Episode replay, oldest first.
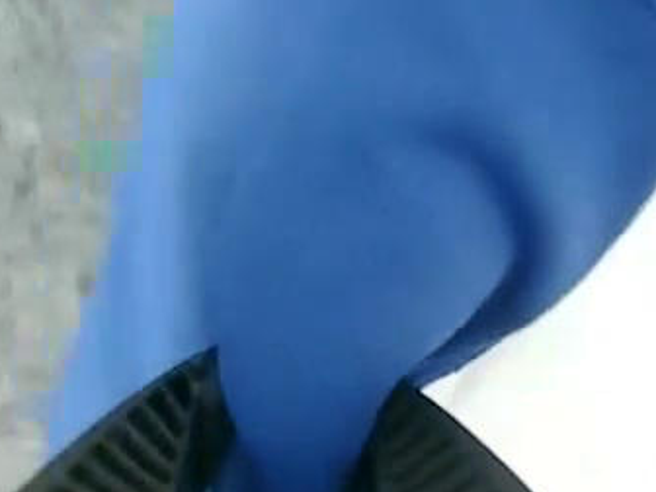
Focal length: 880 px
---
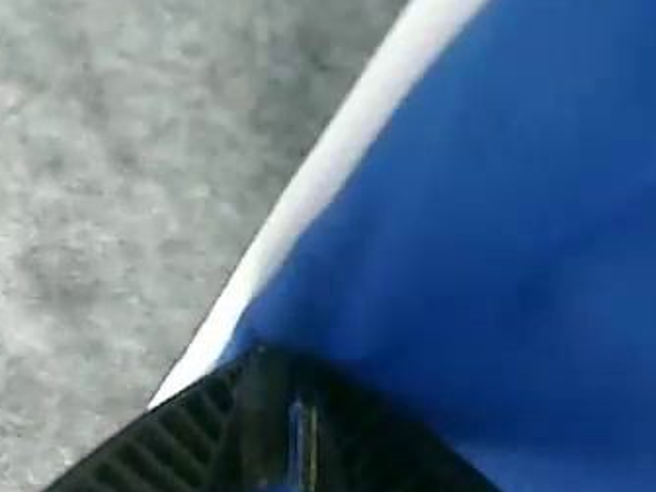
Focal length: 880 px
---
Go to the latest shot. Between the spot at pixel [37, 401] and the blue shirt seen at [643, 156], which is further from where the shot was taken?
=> The spot at pixel [37, 401]
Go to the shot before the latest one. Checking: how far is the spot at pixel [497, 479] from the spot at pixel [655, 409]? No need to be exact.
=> 5 inches
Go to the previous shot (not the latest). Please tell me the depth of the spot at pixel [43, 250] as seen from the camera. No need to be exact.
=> 9 inches
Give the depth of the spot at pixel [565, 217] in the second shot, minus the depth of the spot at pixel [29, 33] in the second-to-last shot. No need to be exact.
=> -5 inches
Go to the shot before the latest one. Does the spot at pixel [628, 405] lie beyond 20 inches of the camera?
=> No
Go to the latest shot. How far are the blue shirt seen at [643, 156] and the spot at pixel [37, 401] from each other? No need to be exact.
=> 4 inches
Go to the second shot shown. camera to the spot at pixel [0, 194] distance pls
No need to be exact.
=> 5 inches
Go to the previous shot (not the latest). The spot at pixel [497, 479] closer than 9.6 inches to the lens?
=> Yes
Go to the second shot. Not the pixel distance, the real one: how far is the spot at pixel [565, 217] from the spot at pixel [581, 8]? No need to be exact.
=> 1 inch
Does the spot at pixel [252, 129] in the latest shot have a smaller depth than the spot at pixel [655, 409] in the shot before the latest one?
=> Yes
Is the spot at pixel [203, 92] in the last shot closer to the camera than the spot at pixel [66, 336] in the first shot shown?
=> Yes
